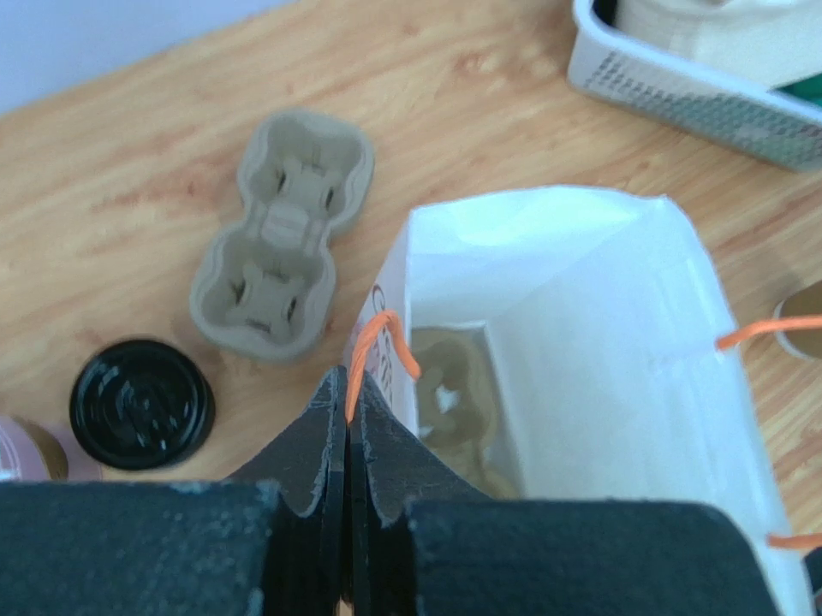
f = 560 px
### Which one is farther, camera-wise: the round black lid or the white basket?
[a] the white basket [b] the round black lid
a

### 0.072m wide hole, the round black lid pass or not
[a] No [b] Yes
a

